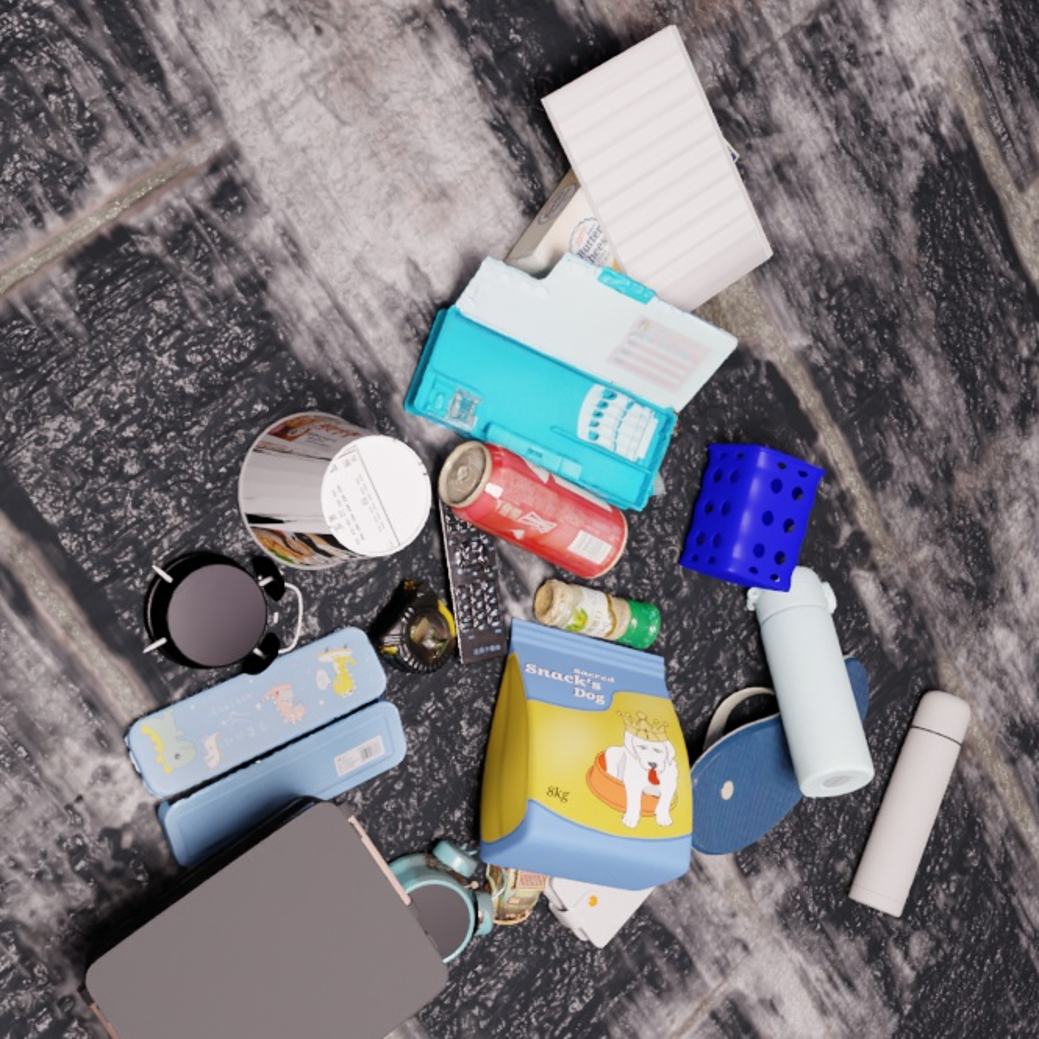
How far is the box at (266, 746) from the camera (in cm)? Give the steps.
Edge pixels: (142, 782), (386, 674)
Physical span ≈ 20.6 cm
Span in pixels = √((386 - 142)² + (782 - 674)²) = 267 px
Focal length ≈ 1430 px
Depth = focal length · physical span / span in pixels = 1430 · 20.6 / 267 = 110.3 cm
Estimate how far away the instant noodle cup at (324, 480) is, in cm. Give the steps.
Edge pixels: (238, 491), (433, 491)
Physical span ≈ 14.5 cm
Span in pixels = 433 - 238 = 195 px
Depth = focal length · physical span / span in pixels = 1430 · 14.5 / 195 = 106.3 cm
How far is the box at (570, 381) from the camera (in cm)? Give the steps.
Edge pixels: (436, 314), (676, 424)
Physical span ≈ 21.6 cm
Span in pixels = √((676 - 436)² + (424 - 314)²) = 264 px
Depth = focal length · physical span / span in pixels = 1430 · 21.6 / 264 = 117.0 cm
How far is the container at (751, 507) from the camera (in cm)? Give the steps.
Edge pixels: (770, 448), (731, 582)
Physical span ≈ 12.5 cm
Span in pixels = √((770 - 731)² + (582 - 448)²) = 140 px
Depth = focal length · physical span / span in pixels = 1430 · 12.5 / 140 = 127.7 cm
